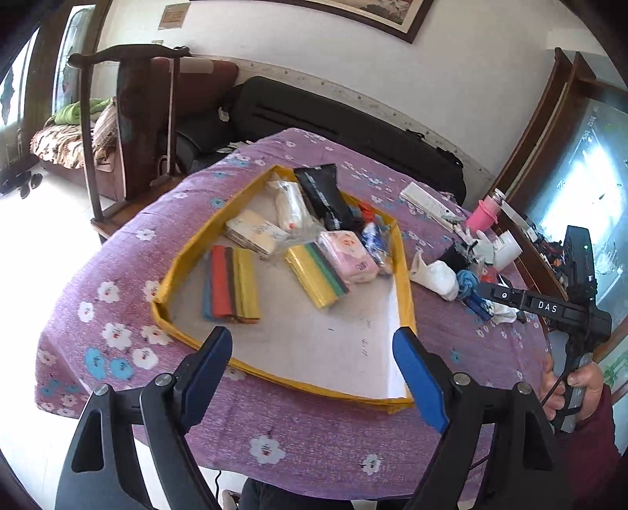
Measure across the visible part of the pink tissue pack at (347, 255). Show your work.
Actual size ≈ 8.2 cm
Opposite edges: (330, 231), (367, 282)
Size in the image = sqrt((367 - 330)^2 + (282 - 231)^2) = 63 px
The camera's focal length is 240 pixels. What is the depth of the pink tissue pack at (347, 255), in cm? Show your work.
Distance = focal length * actual size / size in the image = 240 * 8.2 / 63 = 31.2 cm
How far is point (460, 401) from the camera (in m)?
0.06
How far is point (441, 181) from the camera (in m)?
1.54
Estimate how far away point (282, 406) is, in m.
0.16
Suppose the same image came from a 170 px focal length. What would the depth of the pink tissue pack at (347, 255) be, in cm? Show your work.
Distance = focal length * actual size / size in the image = 170 * 8.2 / 63 = 22.1 cm
